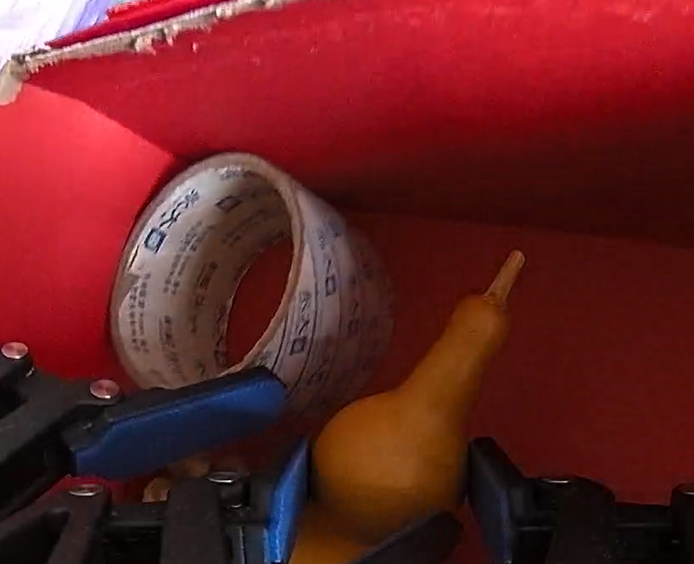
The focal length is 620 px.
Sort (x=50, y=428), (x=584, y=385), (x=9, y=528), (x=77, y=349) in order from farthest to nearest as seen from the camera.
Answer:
(x=77, y=349) → (x=584, y=385) → (x=50, y=428) → (x=9, y=528)

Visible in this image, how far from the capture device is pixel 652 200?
14.9cm

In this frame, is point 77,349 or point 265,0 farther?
point 77,349

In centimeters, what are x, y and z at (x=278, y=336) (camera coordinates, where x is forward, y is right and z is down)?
(17.1, -1.9, 1.5)

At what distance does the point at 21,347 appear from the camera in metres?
0.139

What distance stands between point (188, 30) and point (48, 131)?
0.082 meters

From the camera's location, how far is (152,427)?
0.440 ft

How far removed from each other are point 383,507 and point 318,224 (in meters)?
0.090

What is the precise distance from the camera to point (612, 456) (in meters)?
0.167

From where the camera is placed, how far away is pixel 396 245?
0.738 feet

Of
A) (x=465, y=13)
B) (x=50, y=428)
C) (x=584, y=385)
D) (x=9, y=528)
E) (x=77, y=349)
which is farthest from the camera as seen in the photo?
(x=77, y=349)

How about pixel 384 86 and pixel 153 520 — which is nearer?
pixel 153 520

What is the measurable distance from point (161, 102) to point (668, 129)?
0.441ft

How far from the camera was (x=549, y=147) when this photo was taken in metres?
0.139

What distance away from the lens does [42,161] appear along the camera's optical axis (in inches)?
7.16

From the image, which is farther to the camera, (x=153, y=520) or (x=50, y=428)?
(x=50, y=428)

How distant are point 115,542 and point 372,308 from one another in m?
0.134

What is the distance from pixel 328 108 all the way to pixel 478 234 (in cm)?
8.0

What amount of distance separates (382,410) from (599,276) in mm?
95

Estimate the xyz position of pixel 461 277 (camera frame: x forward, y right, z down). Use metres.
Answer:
(0.209, 0.038, -0.001)

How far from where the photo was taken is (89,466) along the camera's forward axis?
12.5 cm

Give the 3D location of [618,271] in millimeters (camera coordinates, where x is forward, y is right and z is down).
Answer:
(182, 83, -3)

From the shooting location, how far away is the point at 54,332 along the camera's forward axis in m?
0.194
